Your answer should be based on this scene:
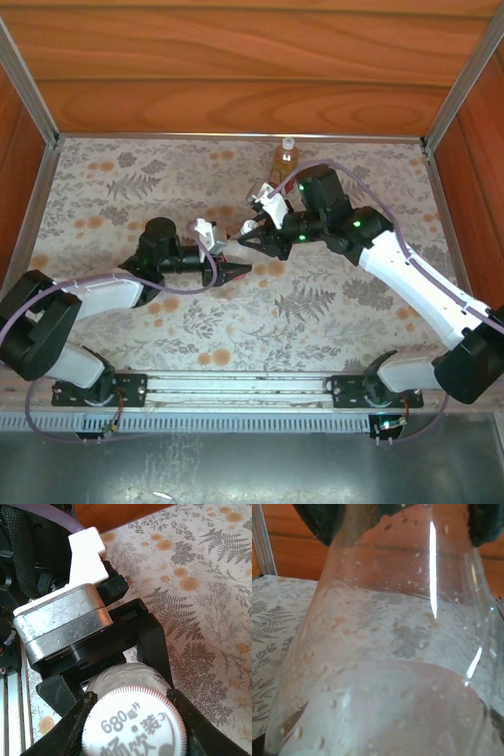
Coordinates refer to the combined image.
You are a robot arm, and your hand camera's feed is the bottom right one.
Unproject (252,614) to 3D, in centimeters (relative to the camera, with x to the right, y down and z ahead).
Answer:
(-29.5, -3.6, 49.8)

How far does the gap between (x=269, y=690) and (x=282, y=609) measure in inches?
10.14

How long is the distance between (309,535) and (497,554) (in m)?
0.58

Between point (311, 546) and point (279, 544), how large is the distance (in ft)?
0.39

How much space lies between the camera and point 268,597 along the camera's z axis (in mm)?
574

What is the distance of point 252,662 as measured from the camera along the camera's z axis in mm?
365

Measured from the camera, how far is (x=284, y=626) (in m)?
0.46

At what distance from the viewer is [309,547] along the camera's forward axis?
0.69m

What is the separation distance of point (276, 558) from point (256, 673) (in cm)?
53.1

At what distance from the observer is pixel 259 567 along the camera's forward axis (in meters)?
0.74

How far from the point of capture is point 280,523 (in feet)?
2.19

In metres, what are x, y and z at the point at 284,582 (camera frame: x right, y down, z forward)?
(-0.297, -0.153, 0.666)

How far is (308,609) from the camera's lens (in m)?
0.52

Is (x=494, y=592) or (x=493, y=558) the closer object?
(x=493, y=558)

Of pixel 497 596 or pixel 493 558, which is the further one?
pixel 497 596

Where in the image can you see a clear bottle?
(401, 677)

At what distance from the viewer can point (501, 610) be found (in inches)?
22.46
